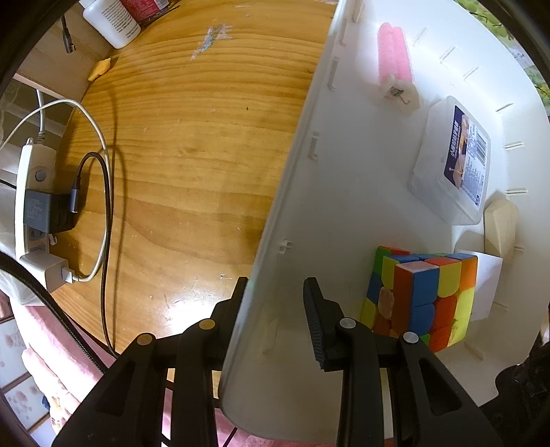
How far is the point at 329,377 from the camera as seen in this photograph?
0.16m

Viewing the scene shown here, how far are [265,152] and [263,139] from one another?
0.038 feet

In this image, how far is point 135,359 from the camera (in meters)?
0.05

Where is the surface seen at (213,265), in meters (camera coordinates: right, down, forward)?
(-0.052, 0.030, 0.170)

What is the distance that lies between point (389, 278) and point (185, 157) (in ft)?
0.61

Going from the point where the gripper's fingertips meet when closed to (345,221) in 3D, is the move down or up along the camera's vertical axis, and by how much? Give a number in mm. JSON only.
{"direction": "up", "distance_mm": 40}

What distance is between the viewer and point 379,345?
0.222 ft

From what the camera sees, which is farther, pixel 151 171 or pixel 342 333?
pixel 151 171

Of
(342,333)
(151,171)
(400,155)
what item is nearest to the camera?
(342,333)

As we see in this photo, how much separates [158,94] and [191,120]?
6.2cm

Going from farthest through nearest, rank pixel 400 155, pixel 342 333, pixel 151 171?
pixel 151 171
pixel 400 155
pixel 342 333

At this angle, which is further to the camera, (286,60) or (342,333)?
(286,60)

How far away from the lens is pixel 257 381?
0.16 metres

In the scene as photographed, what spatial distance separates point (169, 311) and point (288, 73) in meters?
0.25

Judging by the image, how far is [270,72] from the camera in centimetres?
16.0

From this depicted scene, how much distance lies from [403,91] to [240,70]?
0.15m

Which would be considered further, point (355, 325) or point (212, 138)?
point (212, 138)

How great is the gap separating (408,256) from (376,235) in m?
0.03

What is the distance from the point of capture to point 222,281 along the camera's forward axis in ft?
0.56

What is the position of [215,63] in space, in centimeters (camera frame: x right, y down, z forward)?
(-6.1, -17.0, 16.1)

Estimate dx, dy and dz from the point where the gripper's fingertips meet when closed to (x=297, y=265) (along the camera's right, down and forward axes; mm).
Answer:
(17, -7, 27)

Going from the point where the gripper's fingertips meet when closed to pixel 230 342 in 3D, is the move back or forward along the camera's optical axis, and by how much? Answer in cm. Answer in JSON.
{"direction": "back", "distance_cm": 6.0}

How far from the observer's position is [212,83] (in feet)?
0.53

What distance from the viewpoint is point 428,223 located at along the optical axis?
148 mm

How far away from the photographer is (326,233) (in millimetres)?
155

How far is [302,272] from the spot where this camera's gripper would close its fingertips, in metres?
0.03

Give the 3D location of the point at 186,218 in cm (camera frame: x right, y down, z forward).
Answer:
(-7.5, -0.9, 17.0)
